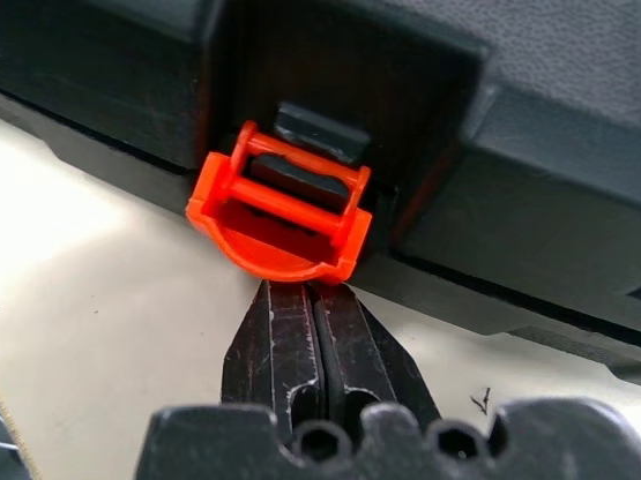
the small orange latch located at (281, 219) width across = 2.7 cm
